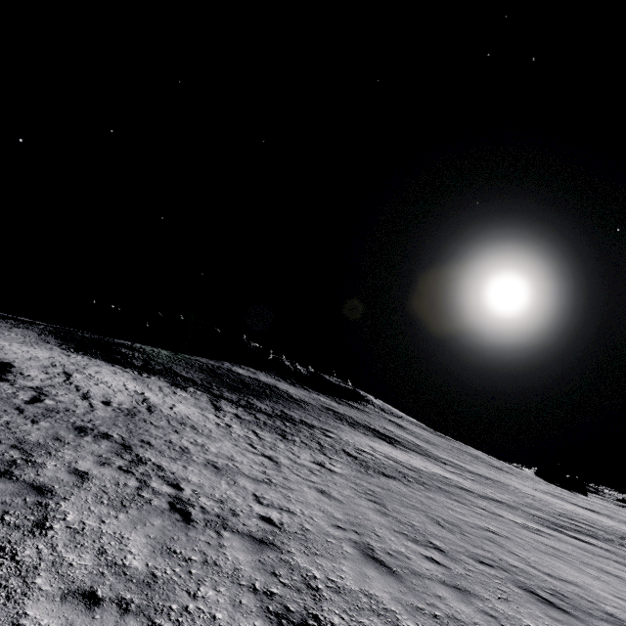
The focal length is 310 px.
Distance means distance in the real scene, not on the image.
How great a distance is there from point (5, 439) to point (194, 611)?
6.83 metres

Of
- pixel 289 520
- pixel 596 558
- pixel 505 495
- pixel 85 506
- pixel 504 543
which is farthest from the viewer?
pixel 505 495

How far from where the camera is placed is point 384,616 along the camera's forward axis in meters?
4.73

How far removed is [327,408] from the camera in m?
44.5

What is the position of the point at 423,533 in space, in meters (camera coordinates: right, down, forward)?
(3.28, 6.58, 9.34)

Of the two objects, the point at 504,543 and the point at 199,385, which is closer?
the point at 504,543

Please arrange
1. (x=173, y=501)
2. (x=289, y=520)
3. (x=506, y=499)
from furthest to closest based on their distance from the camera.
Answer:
1. (x=506, y=499)
2. (x=289, y=520)
3. (x=173, y=501)

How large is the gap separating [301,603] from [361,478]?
1152cm

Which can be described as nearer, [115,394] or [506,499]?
[115,394]

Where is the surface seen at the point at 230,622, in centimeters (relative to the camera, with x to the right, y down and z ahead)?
(-99, 370, 374)

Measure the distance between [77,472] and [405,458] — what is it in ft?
88.9

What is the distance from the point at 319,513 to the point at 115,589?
5795 mm

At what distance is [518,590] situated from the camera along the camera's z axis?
282 inches

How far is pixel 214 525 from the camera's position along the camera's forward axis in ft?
19.9

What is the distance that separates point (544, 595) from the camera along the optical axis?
288 inches

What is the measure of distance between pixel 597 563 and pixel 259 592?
15.0 meters

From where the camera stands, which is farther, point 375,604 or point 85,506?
point 85,506

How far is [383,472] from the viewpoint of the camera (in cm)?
1825

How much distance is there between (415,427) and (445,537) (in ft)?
211

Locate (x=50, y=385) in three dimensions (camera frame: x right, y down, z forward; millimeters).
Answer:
(-12737, 3534, 15180)

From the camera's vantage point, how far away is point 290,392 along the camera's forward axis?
46000 millimetres

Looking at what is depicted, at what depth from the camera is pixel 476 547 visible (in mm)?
9516

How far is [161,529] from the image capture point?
5371mm
